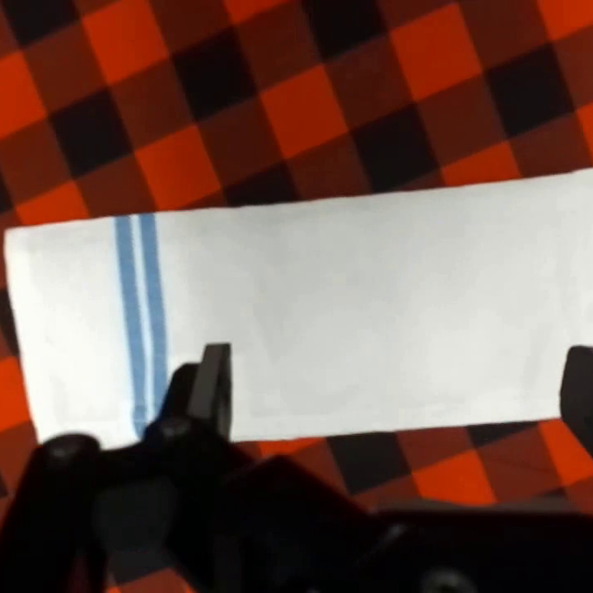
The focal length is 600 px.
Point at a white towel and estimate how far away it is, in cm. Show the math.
Position in the image: (395, 305)
Endpoints: (404, 192), (421, 428)
Size in pixels = sqrt((421 - 404)**2 + (428 - 192)**2) = 237 px
Real size ~ 14.1 cm
Depth = focal length * real size / size in pixels = 600 * 14.1 / 237 = 35.7 cm
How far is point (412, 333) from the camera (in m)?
0.36
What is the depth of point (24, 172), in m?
0.36
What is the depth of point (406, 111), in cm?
34.5
